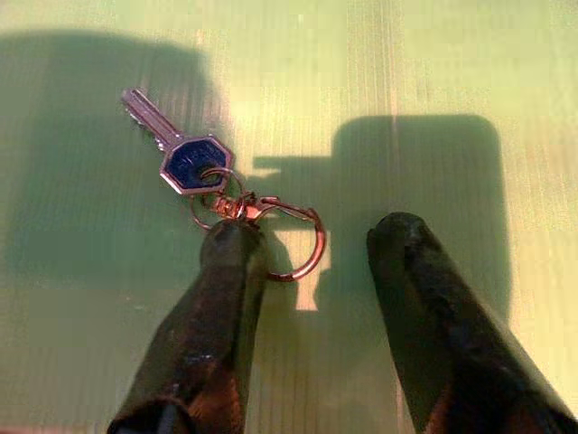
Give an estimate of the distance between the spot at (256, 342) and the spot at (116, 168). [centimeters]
6.9 cm.
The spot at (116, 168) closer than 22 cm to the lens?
Yes.
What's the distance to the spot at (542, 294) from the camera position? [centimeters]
10.2 cm.
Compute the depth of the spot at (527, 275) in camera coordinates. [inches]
4.1 in.
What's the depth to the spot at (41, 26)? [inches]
5.1 in.
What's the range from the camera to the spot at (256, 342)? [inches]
4.0 in.
